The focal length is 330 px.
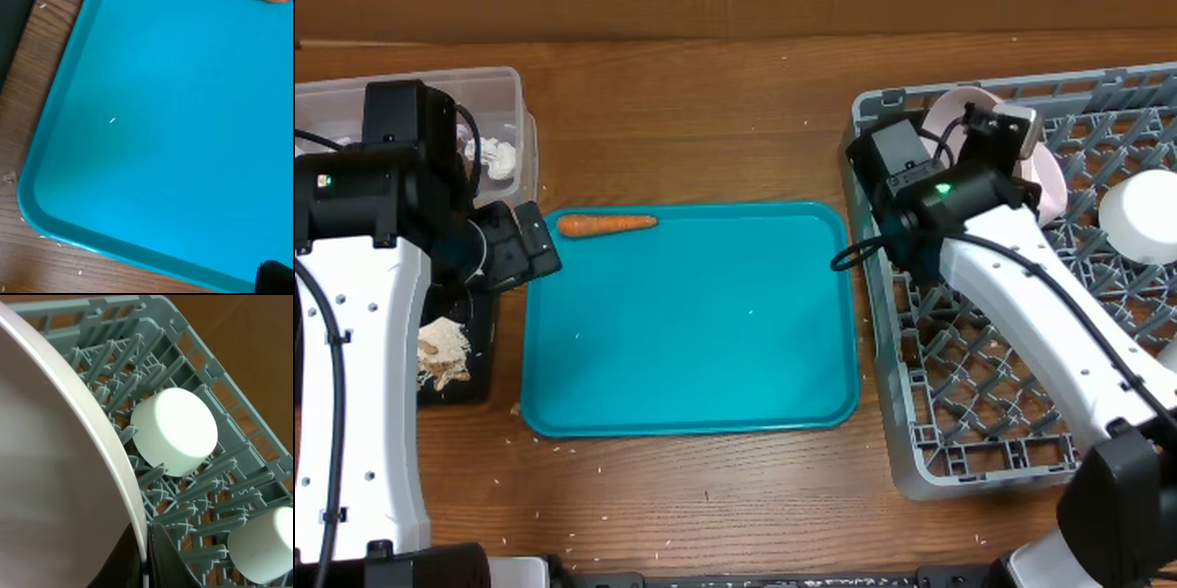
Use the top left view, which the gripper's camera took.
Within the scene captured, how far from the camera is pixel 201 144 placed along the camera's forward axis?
0.336m

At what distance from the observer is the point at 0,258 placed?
0.327 meters

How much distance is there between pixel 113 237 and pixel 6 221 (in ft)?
0.362

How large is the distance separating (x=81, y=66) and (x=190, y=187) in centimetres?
16.0

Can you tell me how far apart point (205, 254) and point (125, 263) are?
87 mm

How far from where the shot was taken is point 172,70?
31.2cm

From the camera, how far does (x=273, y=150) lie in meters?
0.353

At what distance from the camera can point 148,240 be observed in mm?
352

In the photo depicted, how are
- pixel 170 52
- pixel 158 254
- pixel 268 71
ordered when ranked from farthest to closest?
pixel 158 254 > pixel 268 71 > pixel 170 52

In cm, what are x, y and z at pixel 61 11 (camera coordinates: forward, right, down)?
(28.3, -7.3, -11.6)

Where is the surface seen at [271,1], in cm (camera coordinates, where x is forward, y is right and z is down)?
(30.8, 10.7, -12.5)

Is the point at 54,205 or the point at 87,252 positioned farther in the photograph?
the point at 87,252

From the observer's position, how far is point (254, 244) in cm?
37.8

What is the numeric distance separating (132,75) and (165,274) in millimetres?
207

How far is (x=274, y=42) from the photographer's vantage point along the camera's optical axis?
32.5 cm

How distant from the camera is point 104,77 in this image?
0.301 meters

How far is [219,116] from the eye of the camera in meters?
0.332

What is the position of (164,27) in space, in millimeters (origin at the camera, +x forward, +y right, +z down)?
(301, 15, -105)

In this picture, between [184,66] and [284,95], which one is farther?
[284,95]

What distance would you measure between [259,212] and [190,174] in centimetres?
9.0

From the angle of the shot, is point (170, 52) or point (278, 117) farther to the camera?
point (278, 117)

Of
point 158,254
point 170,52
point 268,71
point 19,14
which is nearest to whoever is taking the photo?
point 19,14

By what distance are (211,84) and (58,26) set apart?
0.149m
